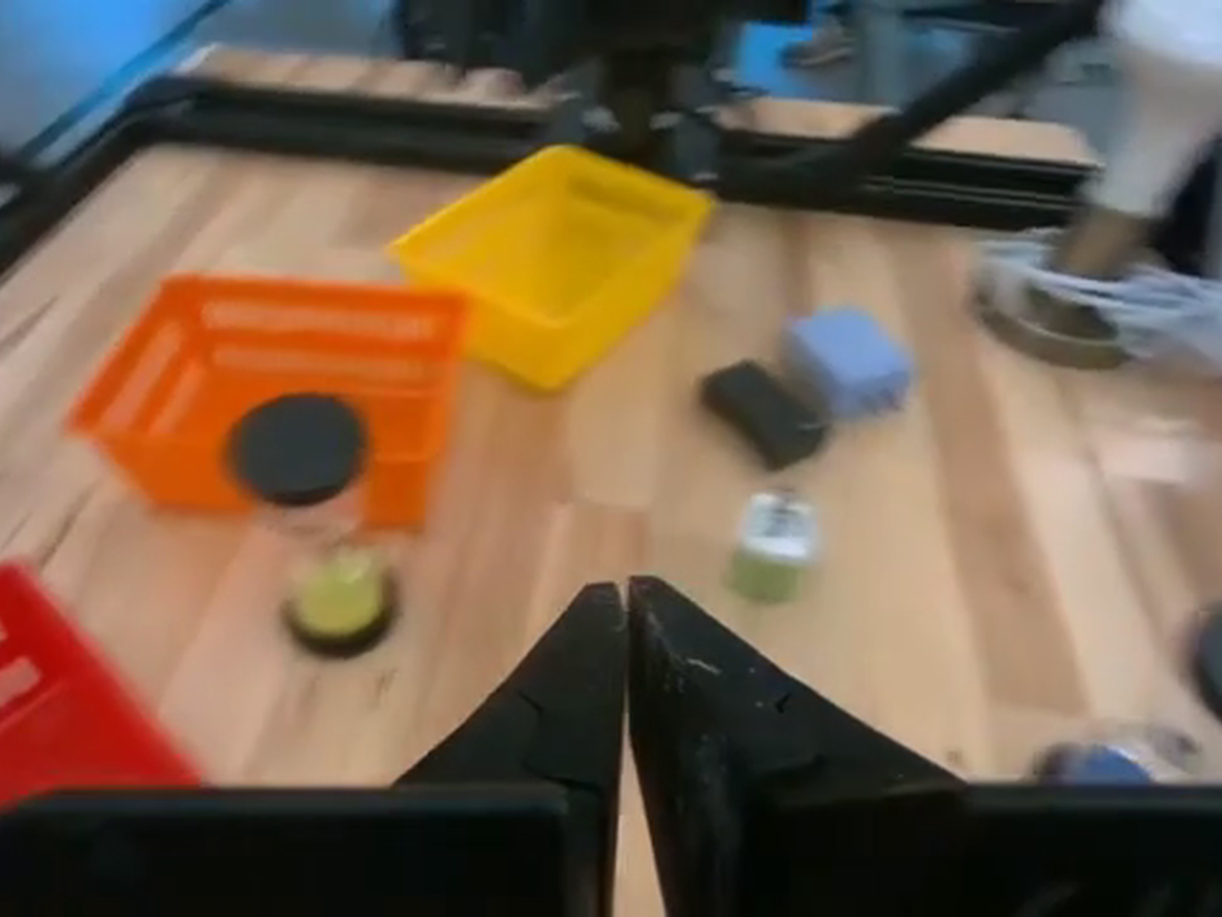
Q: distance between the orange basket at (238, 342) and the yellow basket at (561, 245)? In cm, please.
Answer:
That's roughly 21.0 cm.
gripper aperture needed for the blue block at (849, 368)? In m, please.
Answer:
About 0.065 m, judging by the image.
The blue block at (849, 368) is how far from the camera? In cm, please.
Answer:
I'd say 41.3 cm.
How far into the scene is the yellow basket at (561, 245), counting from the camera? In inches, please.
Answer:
Depth: 20.6 in.
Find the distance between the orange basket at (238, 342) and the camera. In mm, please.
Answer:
420 mm.
